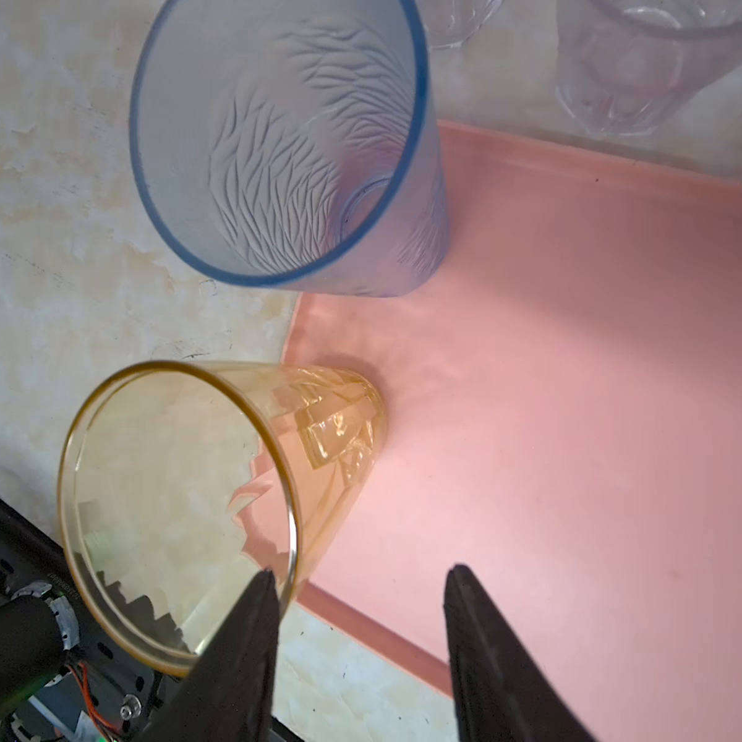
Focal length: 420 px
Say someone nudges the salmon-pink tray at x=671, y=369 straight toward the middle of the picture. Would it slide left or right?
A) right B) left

B

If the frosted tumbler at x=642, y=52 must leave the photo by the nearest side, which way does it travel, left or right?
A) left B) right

B

